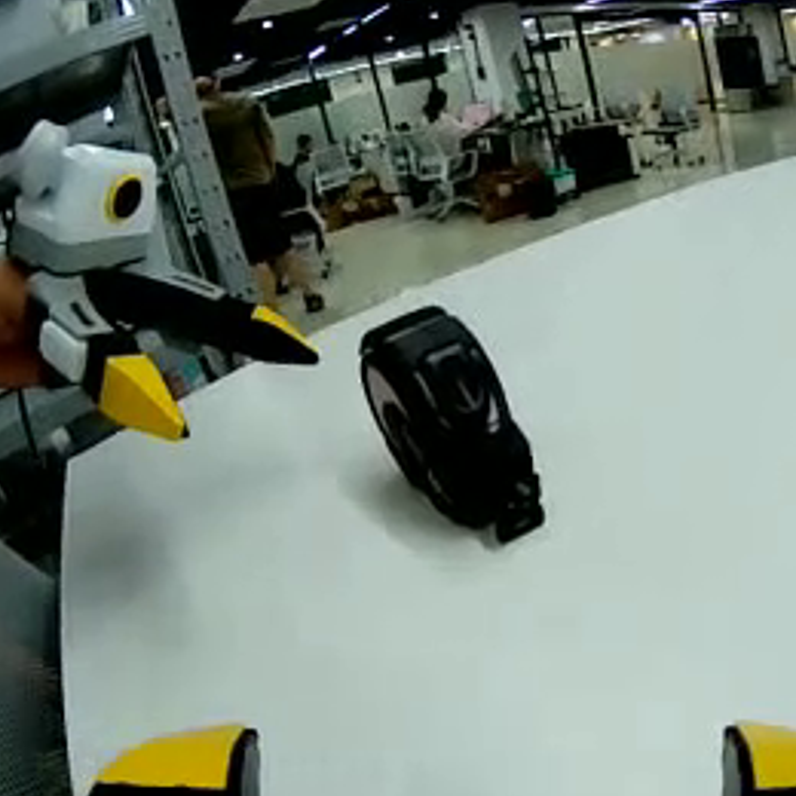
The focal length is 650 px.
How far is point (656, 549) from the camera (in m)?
0.247
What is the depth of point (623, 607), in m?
0.224
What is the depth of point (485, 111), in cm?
508.3
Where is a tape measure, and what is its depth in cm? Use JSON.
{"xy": [433, 384], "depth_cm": 26.6}
